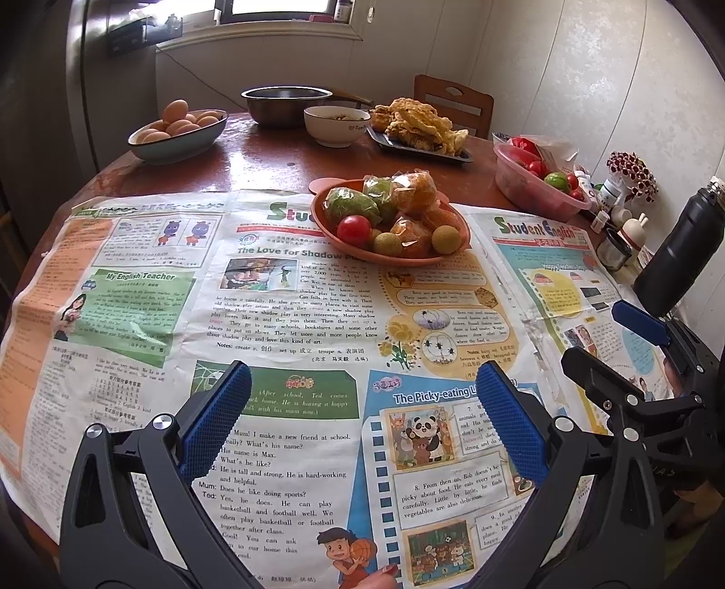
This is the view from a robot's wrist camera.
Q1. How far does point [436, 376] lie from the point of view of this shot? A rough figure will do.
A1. 178 mm

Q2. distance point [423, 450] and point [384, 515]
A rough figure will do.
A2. 46 mm

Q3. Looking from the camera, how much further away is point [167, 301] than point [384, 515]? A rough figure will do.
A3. 63 mm

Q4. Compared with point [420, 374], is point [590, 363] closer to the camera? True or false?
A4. true

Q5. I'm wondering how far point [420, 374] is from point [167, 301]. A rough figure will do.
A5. 193 mm

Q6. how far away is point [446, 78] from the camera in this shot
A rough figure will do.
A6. 1060 mm

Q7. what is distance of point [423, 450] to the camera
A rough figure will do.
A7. 143 mm

